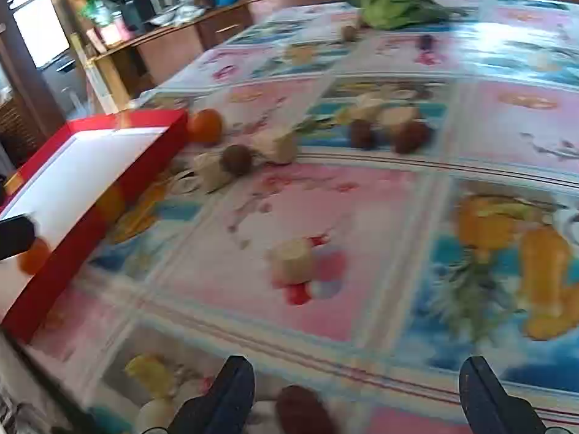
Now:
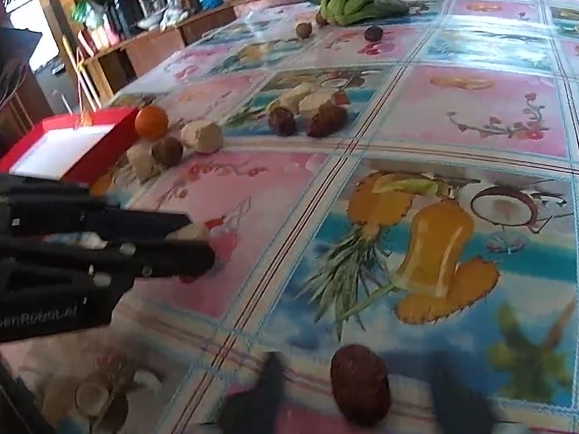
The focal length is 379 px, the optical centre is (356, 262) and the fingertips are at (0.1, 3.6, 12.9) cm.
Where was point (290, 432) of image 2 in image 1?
out of view
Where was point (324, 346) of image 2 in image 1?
[464, 364]
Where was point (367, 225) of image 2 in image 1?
[479, 249]
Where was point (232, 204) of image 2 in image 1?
[330, 221]
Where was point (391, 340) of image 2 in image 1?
[523, 355]
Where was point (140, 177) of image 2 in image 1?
[208, 186]
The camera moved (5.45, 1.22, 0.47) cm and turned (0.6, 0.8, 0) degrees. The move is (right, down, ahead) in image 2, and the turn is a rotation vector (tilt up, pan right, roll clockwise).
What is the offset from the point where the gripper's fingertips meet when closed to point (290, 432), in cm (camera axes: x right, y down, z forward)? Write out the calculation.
Same point in image 1: out of view, so can't triangulate
Depth by eye ≈ 11.8 cm
Right of the camera ≈ -2.2 cm
Down from the camera ≈ 5.8 cm
From the fingertips = (right, down, depth) - fingertips = (-2.2, 5.8, 11.8) - (0.1, 3.6, 12.9) = (-2.3, 2.2, -1.1) cm
Between the fingers? maybe
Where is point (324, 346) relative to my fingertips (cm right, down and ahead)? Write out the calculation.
Same point in image 1: (464, 364)
Lens distortion: small
With the camera's turn undone = (464, 364) rotated by (-0.6, -0.8, 0) degrees = (459, 368)
Parallax in x = 459 - 324 = 135 px
Pixels from centre = 459 - 356 = 103 px
Depth = (focal length × move right - pixels from centre × move ahead) / parallax = (379 × 5.45 - 103 × 0.47) / 135 = (2065.55 - 48.41) / 135 = 2017.14 / 135 = 14.9 cm
Right of the camera = (x - centre x) × depth / focal length = (324 - 356) × 14.9 / 379 = -1.3 cm
Down from the camera = (y - centre y) × depth / focal length = (346 - 262) × 14.9 / 379 = 3.3 cm
From the fingertips = (right, down, depth) - fingertips = (-1.3, 3.3, 14.9) - (0.1, 3.6, 12.9) = (-1.4, -0.3, 2.0) cm
Between the fingers? no
